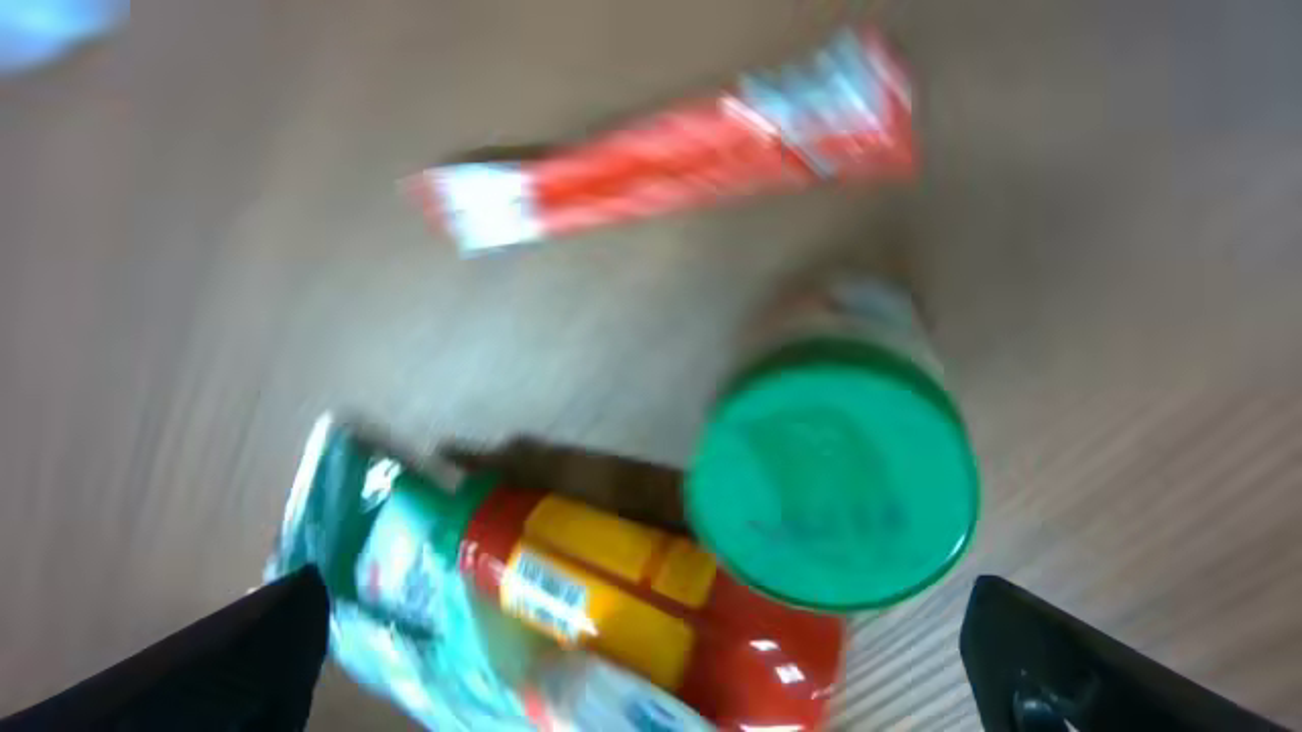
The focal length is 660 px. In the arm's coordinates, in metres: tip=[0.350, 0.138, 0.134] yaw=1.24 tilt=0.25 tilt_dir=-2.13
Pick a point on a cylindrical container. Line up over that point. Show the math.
Cylindrical container: at (835, 484)
Spot straight below the gripper: (702, 449)
Error right in the picture: about 0.027 m
Error up in the picture: about -0.002 m
Picture right, in the arm's axes = (cos(yaw), sin(yaw)) = (cos(1.24), sin(1.24)) = (0.325, 0.946)
Picture up, in the arm's axes = (-sin(yaw), cos(yaw)) = (-0.946, 0.325)
Move = error right * picture right + error up * picture up = 0.027 * (0.325, 0.946) + (-0.002) * (-0.946, 0.325) = (0.011, 0.025) m
New position = tip + move = (0.350, 0.138) + (0.011, 0.025) = (0.361, 0.163) m
Distance to move = sqrt(0.011^2 + 0.025^2) = 0.027 m
Lined up already (within 0.02 m)? 0.027 >= 0.02, so no
